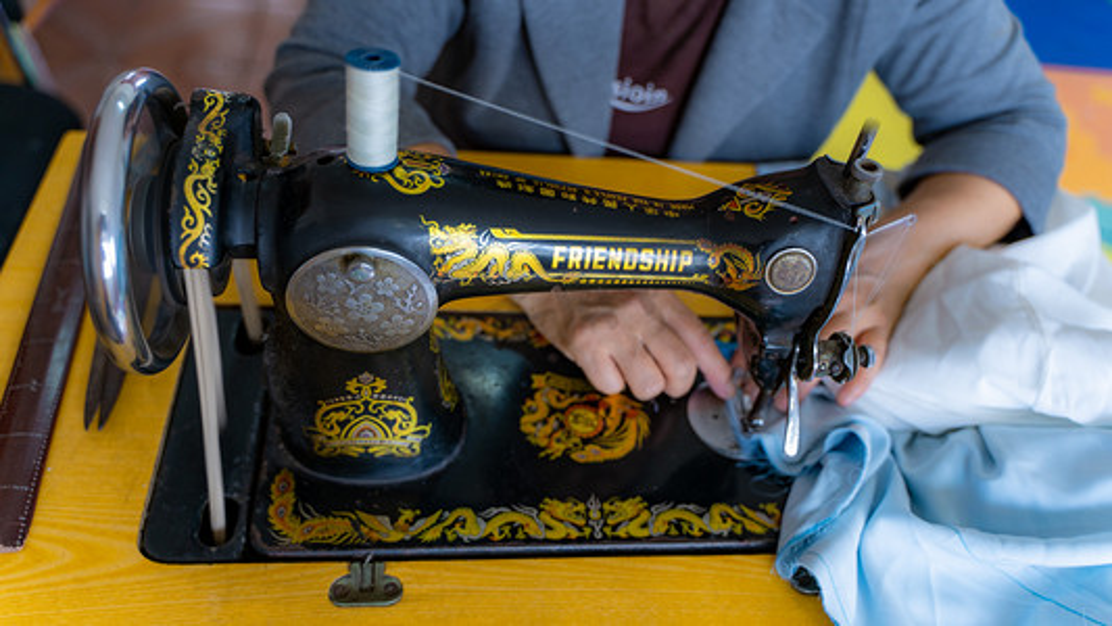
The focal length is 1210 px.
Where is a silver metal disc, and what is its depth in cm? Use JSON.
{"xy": [361, 299], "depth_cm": 70.9}
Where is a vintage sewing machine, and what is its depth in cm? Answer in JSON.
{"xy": [426, 378], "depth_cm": 79.5}
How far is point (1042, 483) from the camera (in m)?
0.78
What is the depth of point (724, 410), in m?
0.88
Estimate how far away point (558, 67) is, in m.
1.05
